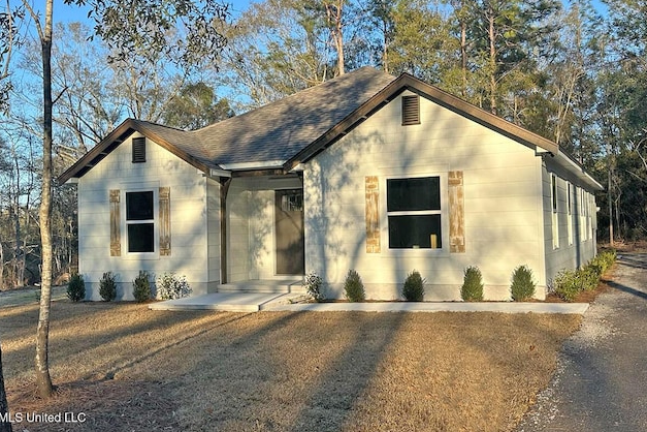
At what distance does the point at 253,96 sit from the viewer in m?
31.1

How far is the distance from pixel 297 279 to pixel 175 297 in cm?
291

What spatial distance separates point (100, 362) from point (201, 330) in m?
2.19

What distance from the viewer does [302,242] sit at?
46.1 ft

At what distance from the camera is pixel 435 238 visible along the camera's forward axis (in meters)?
11.5

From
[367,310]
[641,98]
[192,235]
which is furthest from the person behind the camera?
[641,98]

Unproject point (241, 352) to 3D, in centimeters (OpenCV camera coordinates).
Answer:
(-103, 174, 717)

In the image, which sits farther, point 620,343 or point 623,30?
point 623,30

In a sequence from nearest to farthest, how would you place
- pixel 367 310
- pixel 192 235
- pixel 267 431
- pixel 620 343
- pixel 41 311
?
1. pixel 267 431
2. pixel 41 311
3. pixel 620 343
4. pixel 367 310
5. pixel 192 235

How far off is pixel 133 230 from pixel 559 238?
9.96 meters

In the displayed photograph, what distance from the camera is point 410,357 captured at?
6.65 m

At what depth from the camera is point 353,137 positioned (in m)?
12.1

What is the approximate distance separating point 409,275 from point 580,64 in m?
28.4

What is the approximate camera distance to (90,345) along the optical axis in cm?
805

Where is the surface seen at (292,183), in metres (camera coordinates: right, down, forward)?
(-0.77, -0.81, 14.09)

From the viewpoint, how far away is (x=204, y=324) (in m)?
9.57

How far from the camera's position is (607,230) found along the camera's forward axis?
34.7 metres

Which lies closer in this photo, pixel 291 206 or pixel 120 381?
pixel 120 381

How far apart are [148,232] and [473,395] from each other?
10.1m

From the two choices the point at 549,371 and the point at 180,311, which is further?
the point at 180,311

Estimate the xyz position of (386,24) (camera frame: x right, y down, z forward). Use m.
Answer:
(3.64, -11.07, 32.66)

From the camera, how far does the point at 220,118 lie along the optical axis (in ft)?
104

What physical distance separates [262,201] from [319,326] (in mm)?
6018
